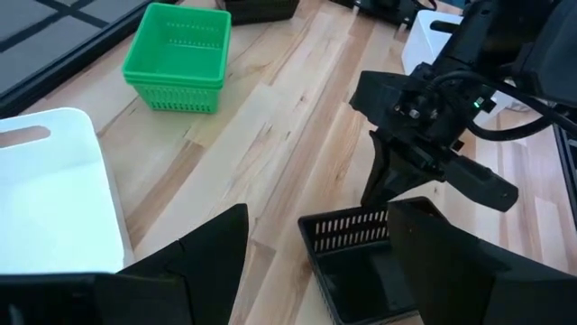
[request] What's the depth of the surface at (386, 13) in this frame?
[reply] I'd estimate 62.0 centimetres.
[request] Can you tell how far the surface at (449, 236) is from the camera?
[reply] Estimated at 7.4 centimetres.
[request] Please estimate how far the surface at (463, 32) lies from the surface at (332, 165).
[reply] Around 21.1 centimetres.
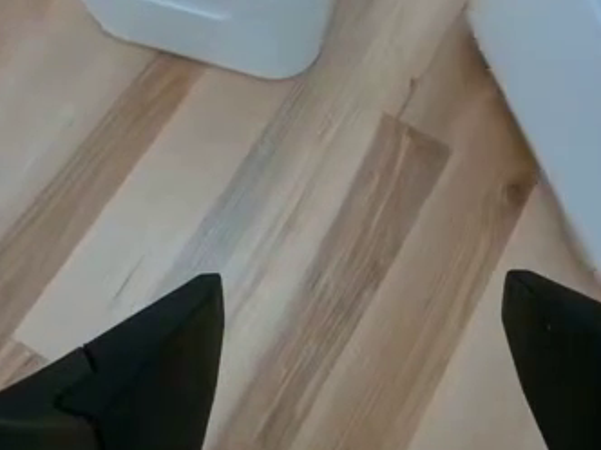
[request] What's the depth of the surface at (368, 299) in this frame?
[reply] I'd estimate 27.4 centimetres.
[request] Can you tell how far the surface at (200, 94) is from the camera?
[reply] Estimated at 30.1 centimetres.
[request] Please estimate how far the surface at (317, 46) lies from the surface at (200, 94).
[reply] Around 6.5 centimetres.
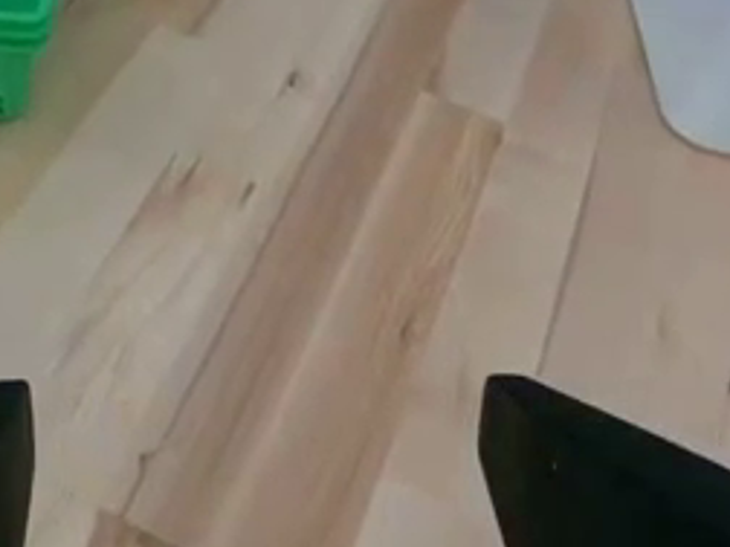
[request] What's the depth of the surface at (699, 114) in this frame?
[reply] I'd estimate 49.8 centimetres.
[request] Can you tell how far the surface at (192, 195) is from the camera?
[reply] Estimated at 40.3 centimetres.
[request] Please estimate how far the surface at (514, 175) lies from the surface at (363, 195).
[reply] Around 7.8 centimetres.
